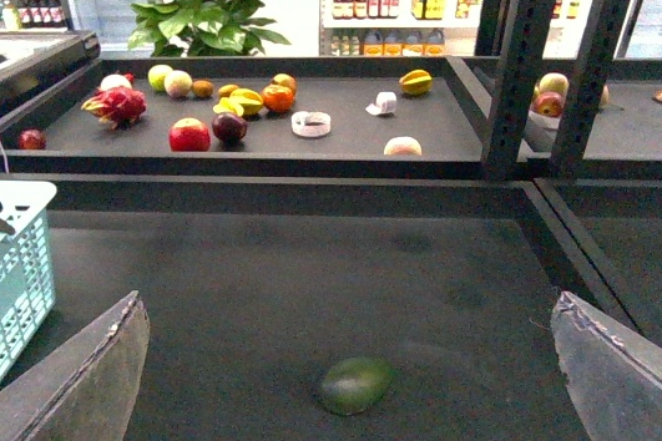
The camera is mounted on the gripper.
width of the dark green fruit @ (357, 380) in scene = 2.2 inches
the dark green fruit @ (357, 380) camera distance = 21.8 inches
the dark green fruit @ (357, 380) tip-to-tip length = 3.5 inches
